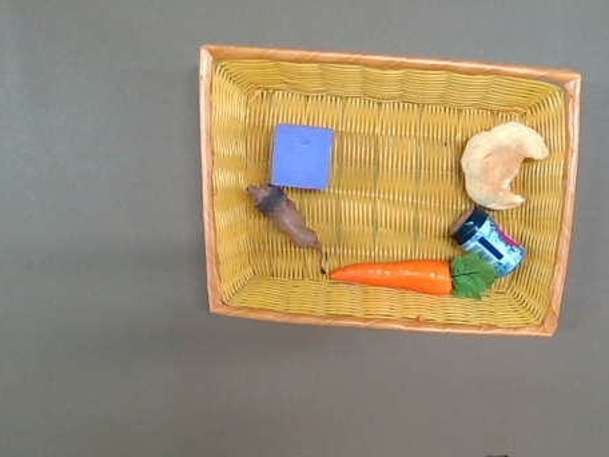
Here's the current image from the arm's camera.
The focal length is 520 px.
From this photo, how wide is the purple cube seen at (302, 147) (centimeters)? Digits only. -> 6.0
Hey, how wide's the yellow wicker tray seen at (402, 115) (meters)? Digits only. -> 0.392
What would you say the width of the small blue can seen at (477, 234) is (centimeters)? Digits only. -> 3.7
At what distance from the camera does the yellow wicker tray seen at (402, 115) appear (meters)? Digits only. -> 0.591
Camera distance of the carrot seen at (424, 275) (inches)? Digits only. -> 23.6
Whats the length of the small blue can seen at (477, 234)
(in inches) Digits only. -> 3.2
